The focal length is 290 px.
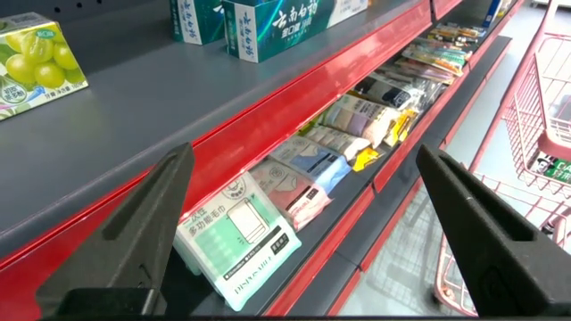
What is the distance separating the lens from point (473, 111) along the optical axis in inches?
75.22

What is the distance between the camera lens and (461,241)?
0.098 metres

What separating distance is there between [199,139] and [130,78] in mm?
112

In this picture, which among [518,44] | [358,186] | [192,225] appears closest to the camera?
[192,225]

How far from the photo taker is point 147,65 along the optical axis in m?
0.265

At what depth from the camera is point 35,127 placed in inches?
7.78

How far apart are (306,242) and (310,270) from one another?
0.056m

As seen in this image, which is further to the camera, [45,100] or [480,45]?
[480,45]

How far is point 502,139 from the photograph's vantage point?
1.736 meters

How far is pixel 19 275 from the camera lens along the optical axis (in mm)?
133

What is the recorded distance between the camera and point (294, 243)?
0.577 metres

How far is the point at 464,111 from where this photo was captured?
1.642 metres

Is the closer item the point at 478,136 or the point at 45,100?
the point at 45,100

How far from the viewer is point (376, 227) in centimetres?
108.5

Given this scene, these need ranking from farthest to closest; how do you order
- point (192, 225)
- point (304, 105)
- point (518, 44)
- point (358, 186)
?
point (518, 44) > point (358, 186) > point (192, 225) > point (304, 105)

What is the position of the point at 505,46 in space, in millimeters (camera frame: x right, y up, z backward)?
(1669, 903, -2191)

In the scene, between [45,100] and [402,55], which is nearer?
[45,100]

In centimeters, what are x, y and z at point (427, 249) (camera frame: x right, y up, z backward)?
(57.0, -33.2, -115.7)

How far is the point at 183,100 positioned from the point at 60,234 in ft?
0.375

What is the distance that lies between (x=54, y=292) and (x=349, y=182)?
27.15 inches

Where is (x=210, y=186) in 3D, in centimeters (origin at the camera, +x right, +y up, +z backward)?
(-5.0, -1.4, -19.7)

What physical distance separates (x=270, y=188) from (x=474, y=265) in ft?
1.866
